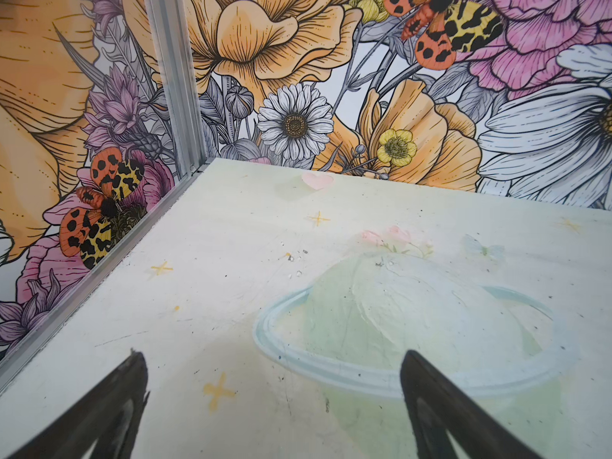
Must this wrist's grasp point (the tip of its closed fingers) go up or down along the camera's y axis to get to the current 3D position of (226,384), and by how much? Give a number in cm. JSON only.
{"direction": "down", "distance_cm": 6.0}

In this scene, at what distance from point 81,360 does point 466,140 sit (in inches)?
20.49

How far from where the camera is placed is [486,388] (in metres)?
0.214

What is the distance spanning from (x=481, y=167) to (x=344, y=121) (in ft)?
0.728

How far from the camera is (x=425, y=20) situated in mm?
336

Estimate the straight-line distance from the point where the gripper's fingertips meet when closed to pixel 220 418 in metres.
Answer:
0.118

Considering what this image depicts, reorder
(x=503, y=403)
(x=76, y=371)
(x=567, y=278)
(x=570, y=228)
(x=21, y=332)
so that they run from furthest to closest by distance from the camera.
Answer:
(x=570, y=228) > (x=567, y=278) > (x=21, y=332) > (x=503, y=403) > (x=76, y=371)

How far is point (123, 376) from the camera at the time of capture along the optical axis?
78mm

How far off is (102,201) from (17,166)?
0.326ft

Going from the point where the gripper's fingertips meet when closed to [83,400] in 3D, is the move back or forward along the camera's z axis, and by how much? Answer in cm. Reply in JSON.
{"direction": "back", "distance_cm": 3.2}

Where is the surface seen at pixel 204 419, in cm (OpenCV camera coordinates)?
(-7.0, 12.1, 17.3)

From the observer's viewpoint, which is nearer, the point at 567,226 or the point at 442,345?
the point at 442,345

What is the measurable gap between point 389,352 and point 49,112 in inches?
14.92

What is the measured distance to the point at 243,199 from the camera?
36.4cm

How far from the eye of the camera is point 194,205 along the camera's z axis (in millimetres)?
344

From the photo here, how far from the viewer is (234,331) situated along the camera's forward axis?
0.220 meters

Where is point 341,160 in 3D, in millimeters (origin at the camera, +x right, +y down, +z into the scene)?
(59, -114, 461)

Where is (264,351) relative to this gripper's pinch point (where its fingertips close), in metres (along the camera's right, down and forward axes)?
(-0.023, 0.045, 0.116)

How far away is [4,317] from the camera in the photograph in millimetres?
213

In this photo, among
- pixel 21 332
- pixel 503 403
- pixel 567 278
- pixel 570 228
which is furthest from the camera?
pixel 570 228

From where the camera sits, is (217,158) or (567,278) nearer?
(567,278)

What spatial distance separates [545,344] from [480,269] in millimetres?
79

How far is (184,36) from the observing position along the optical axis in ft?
1.213

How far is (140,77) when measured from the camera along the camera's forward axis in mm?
332

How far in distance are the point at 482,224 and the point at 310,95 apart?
29.6 cm

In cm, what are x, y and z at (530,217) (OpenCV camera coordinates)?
(29.9, -1.6, 38.8)

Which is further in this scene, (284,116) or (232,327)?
(284,116)
